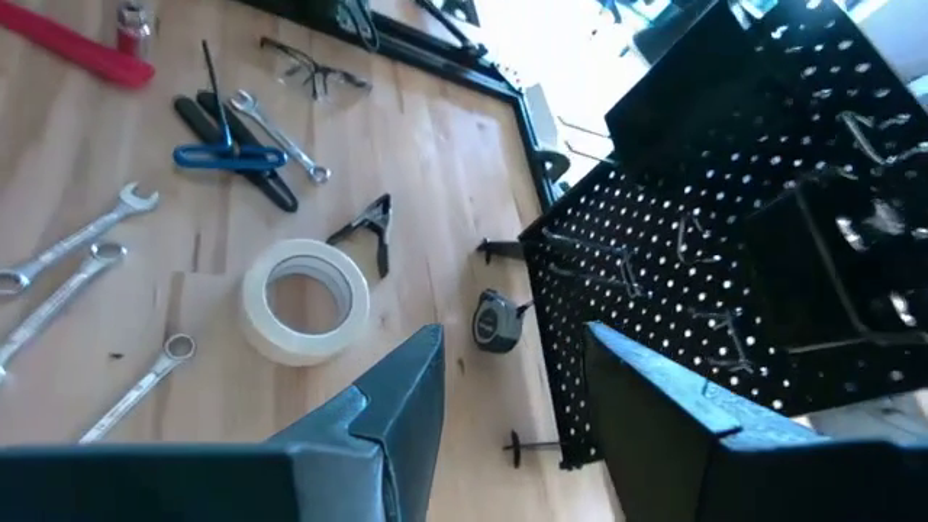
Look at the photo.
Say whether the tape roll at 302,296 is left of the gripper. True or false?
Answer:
true
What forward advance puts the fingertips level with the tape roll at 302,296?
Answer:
32.8 centimetres
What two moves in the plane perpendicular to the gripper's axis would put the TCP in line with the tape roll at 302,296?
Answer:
18.1 centimetres to the left and 13.9 centimetres down
